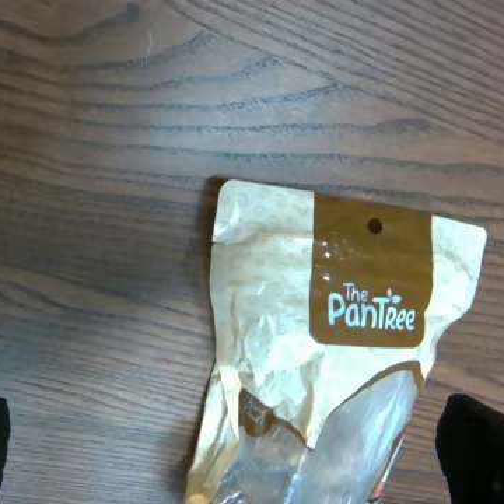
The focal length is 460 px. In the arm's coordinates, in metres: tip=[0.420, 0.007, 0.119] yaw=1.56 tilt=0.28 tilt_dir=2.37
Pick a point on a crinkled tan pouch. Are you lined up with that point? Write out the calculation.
Crinkled tan pouch: at (346, 275)
Going straight down, the gripper lands at: (163, 258)
Error right in the picture ≈ 0.077 m
Error up in the picture ≈ -0.002 m
Picture right, in the arm's axes = (cos(yaw), sin(yaw)) = (cos(1.56), sin(1.56)) = (0.011, 1.000)
Picture up, in the arm's axes = (-sin(yaw), cos(yaw)) = (-1.000, 0.011)
Move = error right × picture right + error up × picture up = 0.077 × (0.011, 1.000) + (-0.002) × (-1.000, 0.011) = (0.003, 0.077) m
Target = tip + move = (0.420, 0.007) + (0.003, 0.077) = (0.423, 0.084) m
Distance to move = √(0.003² + 0.077²) = 0.077 m
Lined up (within 0.02 m)? 0.077 ≥ 0.02, so no
